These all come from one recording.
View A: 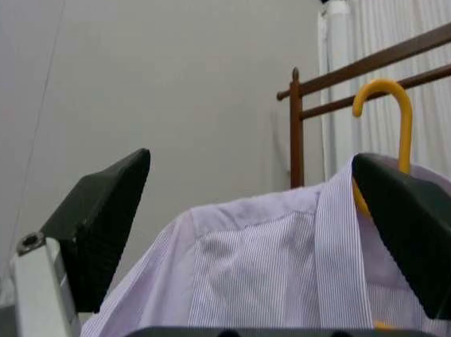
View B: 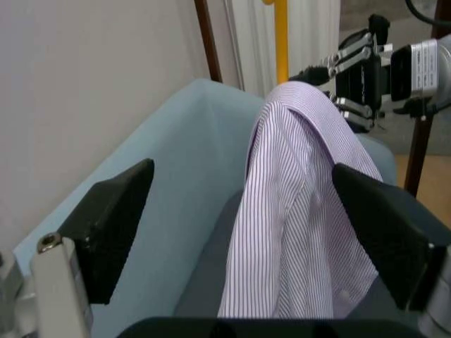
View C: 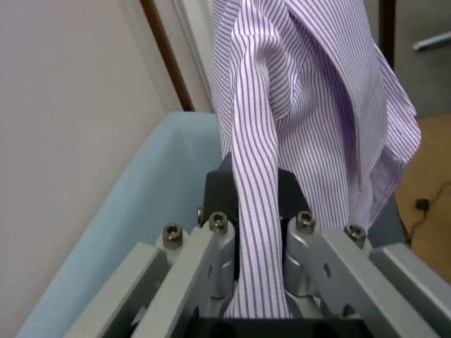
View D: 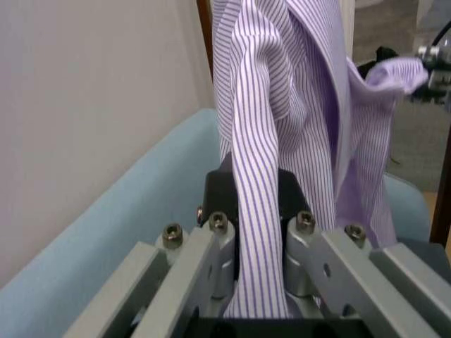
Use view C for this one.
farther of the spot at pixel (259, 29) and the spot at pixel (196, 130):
The spot at pixel (196, 130)
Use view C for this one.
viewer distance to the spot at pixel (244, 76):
133 mm
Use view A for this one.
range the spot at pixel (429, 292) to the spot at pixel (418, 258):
8 mm
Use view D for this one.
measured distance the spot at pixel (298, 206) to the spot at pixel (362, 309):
47 mm
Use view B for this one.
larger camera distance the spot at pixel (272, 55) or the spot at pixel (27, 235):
The spot at pixel (272, 55)
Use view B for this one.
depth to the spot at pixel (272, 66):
1253 mm
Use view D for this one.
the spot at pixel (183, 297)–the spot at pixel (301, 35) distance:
151 mm
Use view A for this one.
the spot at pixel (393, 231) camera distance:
98 mm
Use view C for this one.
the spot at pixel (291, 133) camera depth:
168 mm
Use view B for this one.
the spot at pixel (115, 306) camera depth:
557 mm
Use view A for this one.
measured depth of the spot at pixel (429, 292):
82 mm
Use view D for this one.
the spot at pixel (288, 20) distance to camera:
151 mm
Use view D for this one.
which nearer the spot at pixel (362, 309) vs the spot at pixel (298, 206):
The spot at pixel (362, 309)
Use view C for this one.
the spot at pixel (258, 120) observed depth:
126 mm
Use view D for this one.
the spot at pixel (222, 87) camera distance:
167 mm
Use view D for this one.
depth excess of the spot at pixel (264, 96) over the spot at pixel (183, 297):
63 mm
